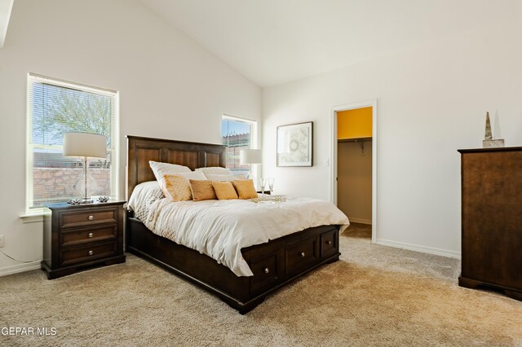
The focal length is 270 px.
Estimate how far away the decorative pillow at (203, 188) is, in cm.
310.7
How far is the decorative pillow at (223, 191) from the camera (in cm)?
322.9
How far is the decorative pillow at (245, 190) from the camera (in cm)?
344.3
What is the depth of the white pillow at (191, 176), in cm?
350.0
